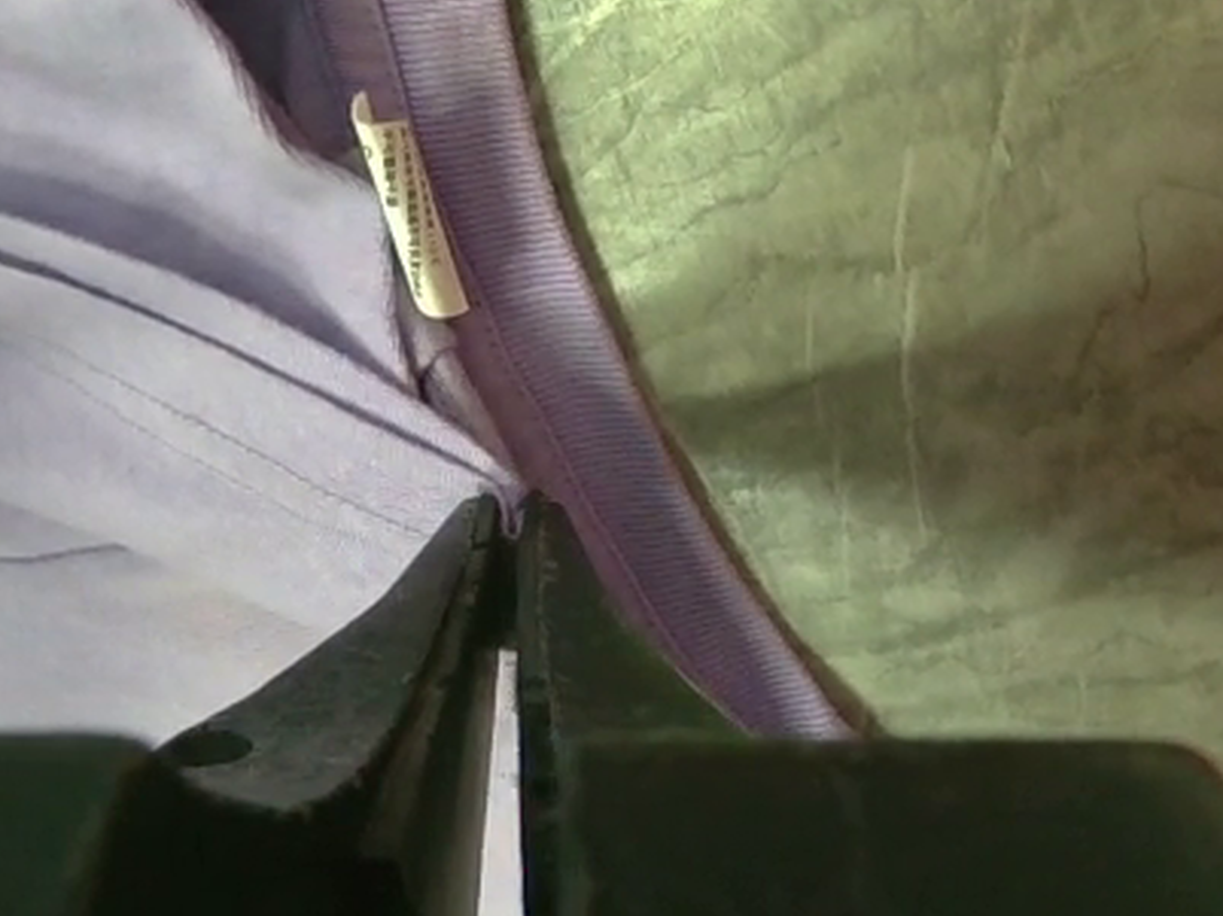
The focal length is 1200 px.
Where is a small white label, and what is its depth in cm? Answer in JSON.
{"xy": [390, 144], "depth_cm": 14.8}
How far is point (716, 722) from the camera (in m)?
0.08
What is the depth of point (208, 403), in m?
0.18
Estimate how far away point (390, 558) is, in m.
0.17
